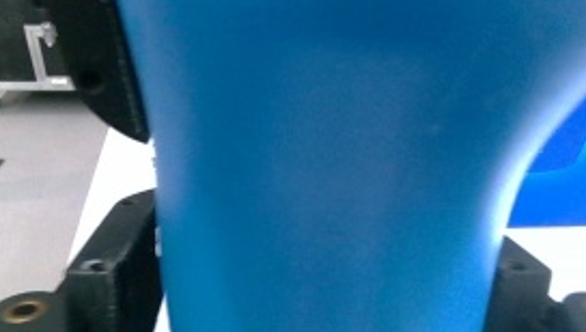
### depth of the spot at pixel (22,188) relative to the spot at pixel (494,37), how much more
No need to be exact.
53 inches.

### Range to the blue bottle at (345,208)? No need to be exact.
2 inches.

### Which one is more in the foreground, the spot at pixel (505,285) or the spot at pixel (119,175)?
The spot at pixel (505,285).

### What's the distance from my viewpoint to the spot at pixel (444,285)? No need to be exact.
2 inches.

### quick check: the spot at pixel (110,300) or the spot at pixel (46,31) closer to cam?
The spot at pixel (110,300).

### How far is it from the spot at pixel (494,37) over to the spot at pixel (444,285)? No need to be exact.
1 inch.

